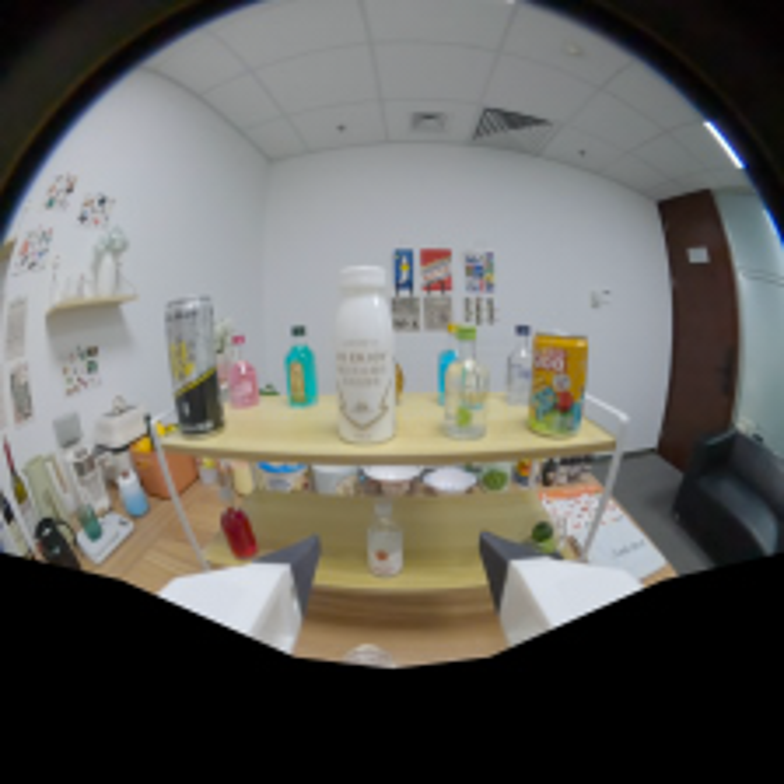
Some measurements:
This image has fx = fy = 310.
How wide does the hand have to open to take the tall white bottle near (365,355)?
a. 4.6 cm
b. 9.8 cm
a

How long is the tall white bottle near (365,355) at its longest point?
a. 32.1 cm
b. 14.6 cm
b

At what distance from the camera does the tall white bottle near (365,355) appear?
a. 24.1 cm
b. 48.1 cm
a

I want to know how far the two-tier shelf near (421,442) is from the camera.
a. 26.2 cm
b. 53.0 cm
a

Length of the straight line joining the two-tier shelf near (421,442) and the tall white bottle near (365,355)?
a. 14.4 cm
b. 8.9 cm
b

